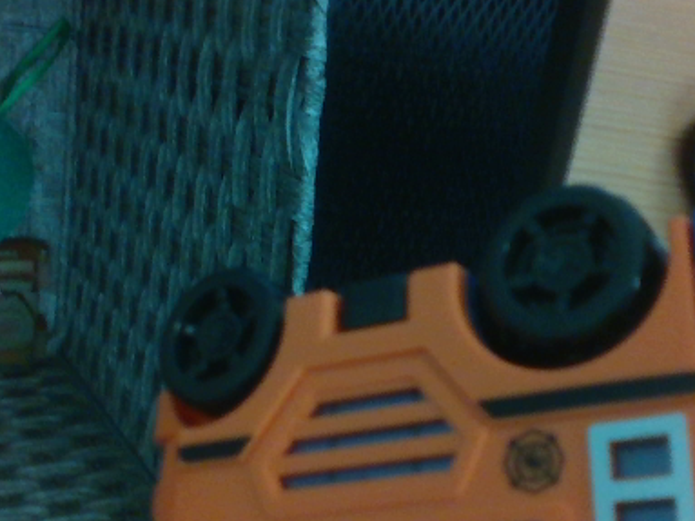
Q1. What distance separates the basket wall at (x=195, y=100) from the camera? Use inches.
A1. ~22.8 inches.

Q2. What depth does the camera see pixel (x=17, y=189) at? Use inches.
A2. ~29.8 inches.

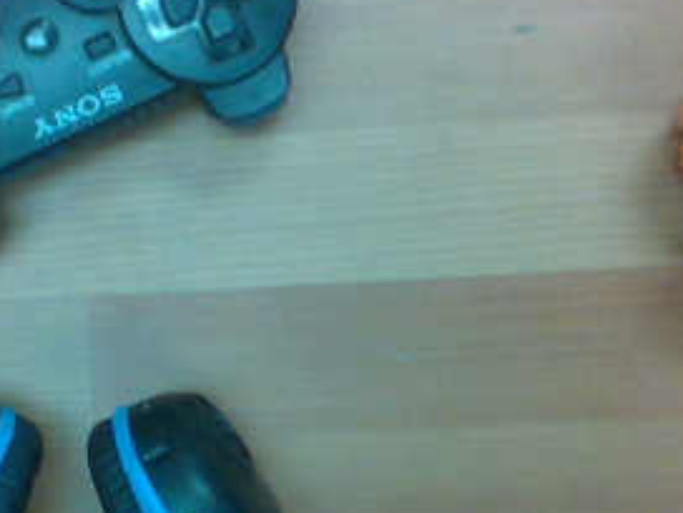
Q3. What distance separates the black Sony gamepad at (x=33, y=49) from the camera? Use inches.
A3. ~15.1 inches.

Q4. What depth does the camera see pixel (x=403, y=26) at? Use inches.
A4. ~17.4 inches.

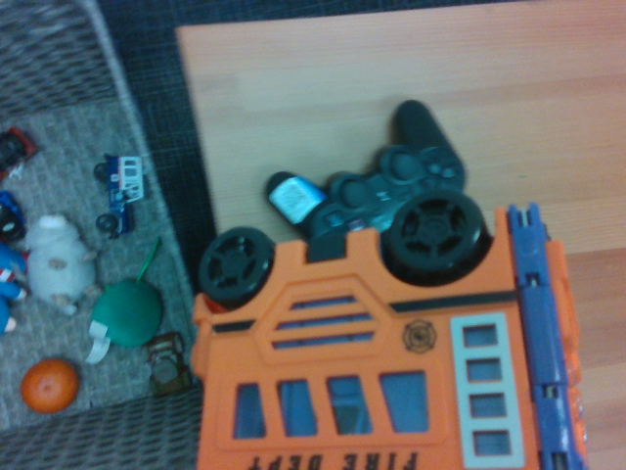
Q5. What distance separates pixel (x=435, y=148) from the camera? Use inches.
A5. ~17.1 inches.

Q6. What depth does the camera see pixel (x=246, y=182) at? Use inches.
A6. ~18.6 inches.

